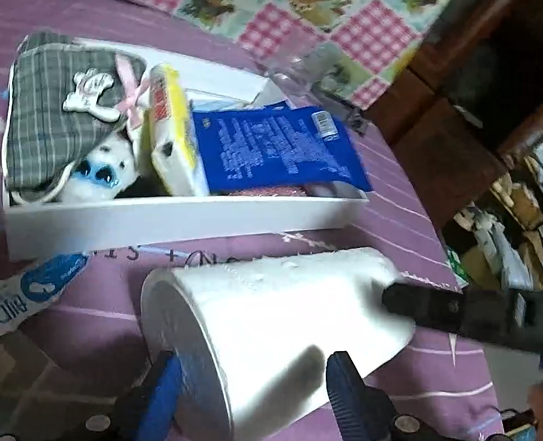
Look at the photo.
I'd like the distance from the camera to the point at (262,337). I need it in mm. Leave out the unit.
117
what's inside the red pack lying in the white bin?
the pack is blue, not red
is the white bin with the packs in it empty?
no, it has several things in it.
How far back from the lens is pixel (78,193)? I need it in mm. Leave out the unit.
148
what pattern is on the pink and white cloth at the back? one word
checkered
